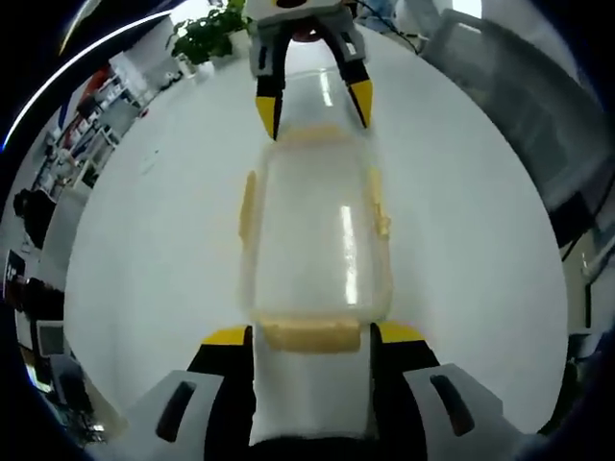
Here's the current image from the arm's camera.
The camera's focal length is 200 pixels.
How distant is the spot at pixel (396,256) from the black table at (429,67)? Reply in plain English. This photo doesn't show any black table.
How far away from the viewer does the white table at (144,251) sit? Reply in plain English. 19.9 cm, roughly.
